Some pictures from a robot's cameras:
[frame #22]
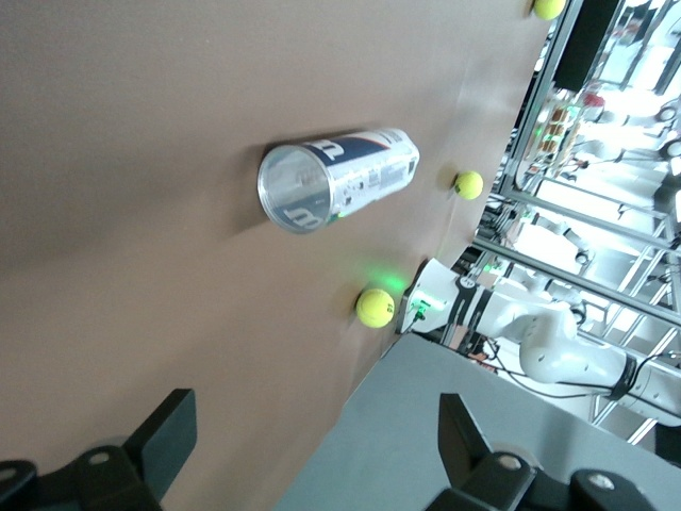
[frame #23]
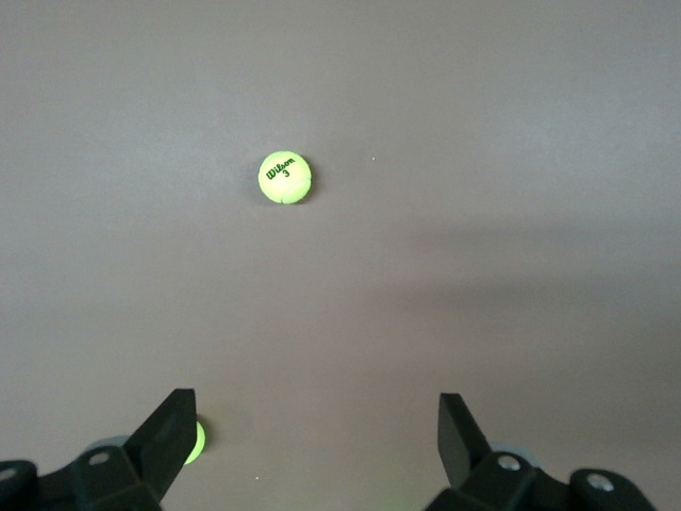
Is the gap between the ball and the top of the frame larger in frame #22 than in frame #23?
Yes
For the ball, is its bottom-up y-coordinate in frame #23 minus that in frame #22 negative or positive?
Positive
